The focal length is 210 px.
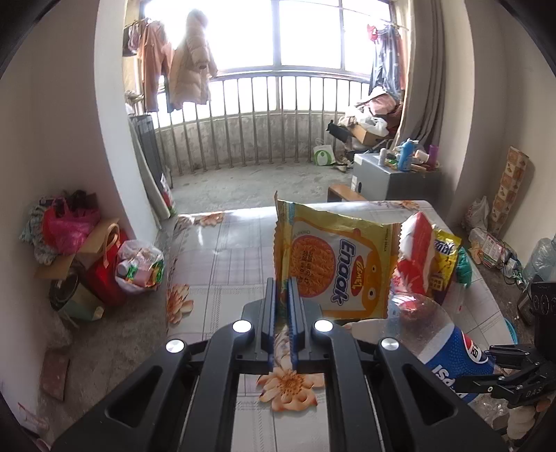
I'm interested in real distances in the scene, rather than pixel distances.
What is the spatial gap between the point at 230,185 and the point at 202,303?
1634mm

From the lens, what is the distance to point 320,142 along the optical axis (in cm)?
217.2

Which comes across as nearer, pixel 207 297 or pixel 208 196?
pixel 207 297

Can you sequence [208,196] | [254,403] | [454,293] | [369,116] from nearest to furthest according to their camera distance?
[254,403] < [454,293] < [369,116] < [208,196]

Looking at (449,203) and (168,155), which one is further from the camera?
(168,155)

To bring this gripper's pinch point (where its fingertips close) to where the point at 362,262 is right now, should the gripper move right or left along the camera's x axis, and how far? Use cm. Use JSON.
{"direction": "right", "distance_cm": 5.8}

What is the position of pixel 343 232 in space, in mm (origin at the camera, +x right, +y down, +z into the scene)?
(45, -2, 145)

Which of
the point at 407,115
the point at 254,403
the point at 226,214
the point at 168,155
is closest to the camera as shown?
the point at 254,403

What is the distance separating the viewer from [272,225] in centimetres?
50.5

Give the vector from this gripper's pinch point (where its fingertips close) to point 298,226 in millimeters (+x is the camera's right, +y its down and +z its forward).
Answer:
(13, -40, 8)

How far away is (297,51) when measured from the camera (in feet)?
5.48

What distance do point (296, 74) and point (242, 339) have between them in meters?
2.28

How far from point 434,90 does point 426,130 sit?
0.33 metres

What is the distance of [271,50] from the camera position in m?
1.62

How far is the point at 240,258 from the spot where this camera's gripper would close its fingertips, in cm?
30.1

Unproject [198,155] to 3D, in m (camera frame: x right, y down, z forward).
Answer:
(-0.869, -0.853, 2.082)

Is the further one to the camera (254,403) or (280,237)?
(254,403)

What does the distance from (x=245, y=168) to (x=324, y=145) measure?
882 millimetres

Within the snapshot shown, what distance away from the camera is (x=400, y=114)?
1.29 metres

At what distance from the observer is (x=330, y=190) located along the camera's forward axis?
132.4 centimetres

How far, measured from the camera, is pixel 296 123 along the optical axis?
6.646 feet

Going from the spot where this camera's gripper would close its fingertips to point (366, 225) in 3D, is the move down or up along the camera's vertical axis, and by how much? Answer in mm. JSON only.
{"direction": "up", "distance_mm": 42}

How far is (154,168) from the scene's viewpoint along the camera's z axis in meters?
1.29

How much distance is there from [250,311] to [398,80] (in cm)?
210.8

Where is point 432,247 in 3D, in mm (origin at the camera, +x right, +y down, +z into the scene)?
(255, 21, 288)

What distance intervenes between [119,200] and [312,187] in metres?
1.44

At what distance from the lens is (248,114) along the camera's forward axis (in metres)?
1.90
